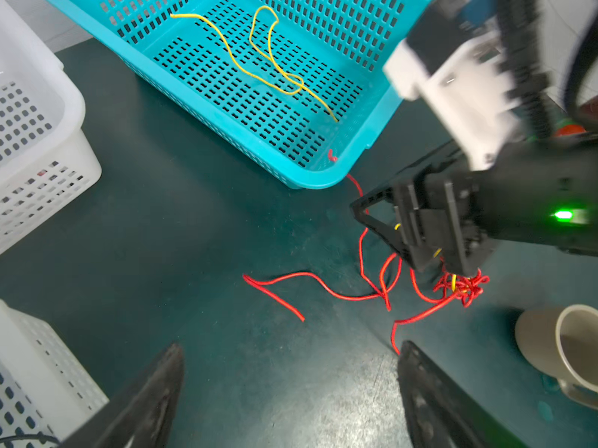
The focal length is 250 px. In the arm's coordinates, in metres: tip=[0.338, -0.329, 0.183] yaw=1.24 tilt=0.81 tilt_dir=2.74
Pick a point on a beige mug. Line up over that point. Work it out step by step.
Beige mug: pixel (569, 339)
Going straight down, the gripper lands at: (274, 329)
Gap right in the image ≈ 0.300 m
Gap up in the image ≈ -0.012 m
Image right, in the arm's axes = (cos(yaw), sin(yaw)) = (cos(1.24), sin(1.24)) = (0.325, 0.946)
Image up, in the arm's axes = (-sin(yaw), cos(yaw)) = (-0.946, 0.325)
Move = gap right · image right + gap up · image up = 0.300 · (0.325, 0.946) + (-0.012) · (-0.946, 0.325) = (0.109, 0.280) m
Target = tip + move = (0.338, -0.329) + (0.109, 0.280) = (0.447, -0.049) m
Distance to move = √(0.109² + 0.280²) = 0.300 m
Lined up already (within 0.02 m)? 0.300 ≥ 0.02, so no
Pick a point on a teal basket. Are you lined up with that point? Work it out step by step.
Teal basket: pixel (335, 41)
Going straight down, the gripper lands at: (274, 329)
Gap right in the image ≈ 0.080 m
Gap up in the image ≈ 0.349 m
Image right, in the arm's axes = (cos(yaw), sin(yaw)) = (cos(1.24), sin(1.24)) = (0.325, 0.946)
Image up, in the arm's axes = (-sin(yaw), cos(yaw)) = (-0.946, 0.325)
Move = gap right · image right + gap up · image up = 0.080 · (0.325, 0.946) + 0.349 · (-0.946, 0.325) = (-0.304, 0.189) m
Target = tip + move = (0.338, -0.329) + (-0.304, 0.189) = (0.034, -0.140) m
Distance to move = √((-0.304)² + 0.189²) = 0.358 m
Lined up (within 0.02 m)? 0.358 ≥ 0.02, so no
